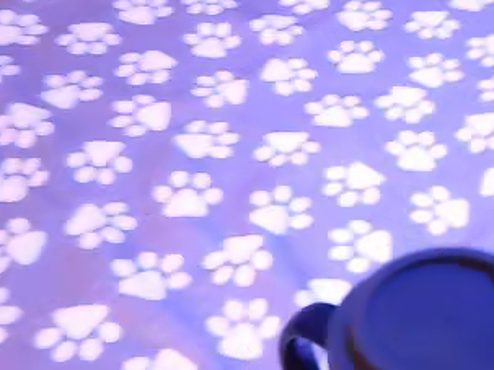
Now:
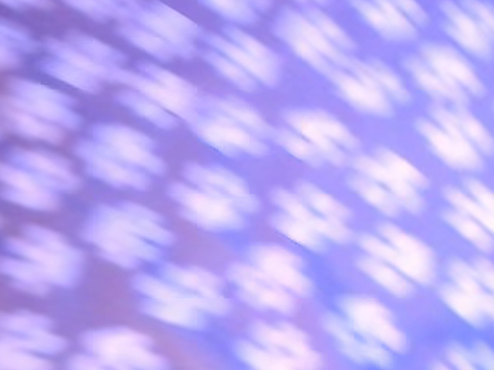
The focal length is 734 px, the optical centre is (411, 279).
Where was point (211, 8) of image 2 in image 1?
[186, 47]
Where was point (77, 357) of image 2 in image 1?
[36, 324]
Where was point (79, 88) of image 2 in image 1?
[60, 107]
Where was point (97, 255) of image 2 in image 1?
[65, 237]
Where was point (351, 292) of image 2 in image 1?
[313, 269]
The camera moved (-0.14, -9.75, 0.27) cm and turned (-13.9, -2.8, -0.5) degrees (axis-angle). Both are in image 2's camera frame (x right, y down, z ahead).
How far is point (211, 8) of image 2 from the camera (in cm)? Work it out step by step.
In image 1: (186, 47)
Lens distortion: small
With the camera's turn undone = (186, 47) rotated by (13.9, 2.8, 0.5) degrees = (204, -167)
Disparity in y = -167 - 8 = -175 px
Pixels from centre = -167 - 279 = -446 px
Depth = (focal length * move down - pixels from centre * move ahead) / disparity = (734 * (-9.75) - (-446) * 0.27) / (-175) = (-7156.5 - (-120.42)) / (-175) = -7036.08 / (-175) = 40.2 cm
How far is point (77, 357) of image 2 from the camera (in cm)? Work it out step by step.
In image 1: (36, 324)
Lens distortion: small
With the camera's turn undone = (36, 324) rotated by (13.9, 2.8, 0.5) degrees = (75, 142)
Disparity in y = 142 - 357 = -215 px
Pixels from centre = 142 - 279 = -137 px
Depth = (focal length * move down - pixels from centre * move ahead) / disparity = (734 * (-9.75) - (-137) * 0.27) / (-215) = (-7156.5 - (-36.99)) / (-215) = -7119.51 / (-215) = 33.1 cm
